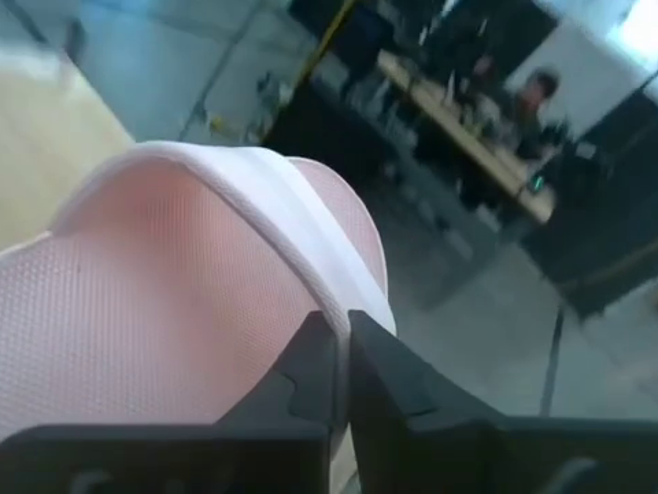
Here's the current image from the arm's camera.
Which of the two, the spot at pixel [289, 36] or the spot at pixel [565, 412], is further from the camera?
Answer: spot at pixel [289, 36]
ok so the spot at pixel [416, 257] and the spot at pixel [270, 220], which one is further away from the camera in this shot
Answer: spot at pixel [416, 257]
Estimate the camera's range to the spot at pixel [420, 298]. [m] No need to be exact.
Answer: 2.6
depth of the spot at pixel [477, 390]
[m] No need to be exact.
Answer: 2.4
